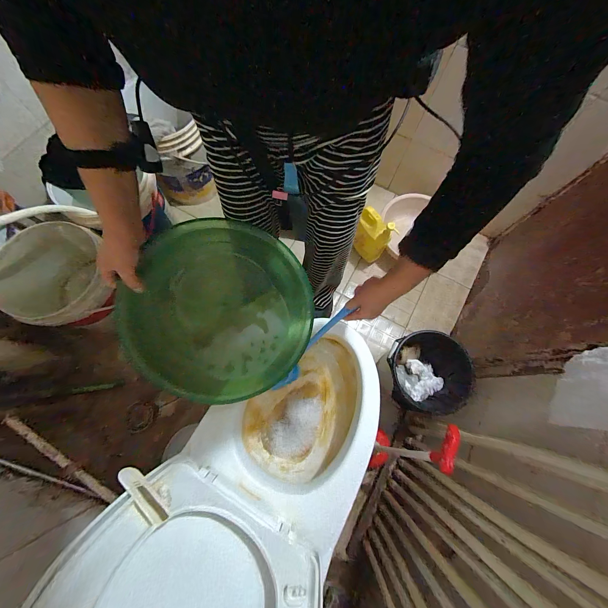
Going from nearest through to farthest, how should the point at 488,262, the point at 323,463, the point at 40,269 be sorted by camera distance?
1. the point at 323,463
2. the point at 40,269
3. the point at 488,262

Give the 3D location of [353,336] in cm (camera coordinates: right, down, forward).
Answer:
(13.0, 8.6, 68.1)

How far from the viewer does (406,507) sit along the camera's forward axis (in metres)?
0.723

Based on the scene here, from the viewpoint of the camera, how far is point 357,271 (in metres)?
1.169

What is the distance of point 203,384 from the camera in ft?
1.886

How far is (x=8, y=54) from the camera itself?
2.709 feet

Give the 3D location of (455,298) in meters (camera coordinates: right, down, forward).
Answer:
(0.665, -0.025, 1.148)

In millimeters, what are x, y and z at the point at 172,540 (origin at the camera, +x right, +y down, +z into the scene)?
(-193, 347, 384)

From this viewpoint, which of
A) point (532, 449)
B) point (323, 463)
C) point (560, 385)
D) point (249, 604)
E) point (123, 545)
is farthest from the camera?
point (323, 463)

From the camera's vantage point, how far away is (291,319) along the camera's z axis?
0.622m

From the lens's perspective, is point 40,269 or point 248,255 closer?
point 248,255

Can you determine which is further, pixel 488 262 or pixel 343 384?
pixel 488 262

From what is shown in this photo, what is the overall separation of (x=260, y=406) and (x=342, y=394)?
0.239 metres

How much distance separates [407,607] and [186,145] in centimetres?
140.9

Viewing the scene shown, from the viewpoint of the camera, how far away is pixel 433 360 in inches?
36.58

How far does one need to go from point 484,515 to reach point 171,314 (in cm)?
76.8

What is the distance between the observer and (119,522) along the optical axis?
0.353 metres

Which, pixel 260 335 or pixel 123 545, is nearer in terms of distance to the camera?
pixel 123 545

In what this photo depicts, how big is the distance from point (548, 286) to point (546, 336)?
0.537 feet

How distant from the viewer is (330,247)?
2.266 ft

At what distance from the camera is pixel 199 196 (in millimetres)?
1159

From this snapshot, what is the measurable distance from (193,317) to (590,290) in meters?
0.906

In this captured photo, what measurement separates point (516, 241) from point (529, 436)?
751 mm
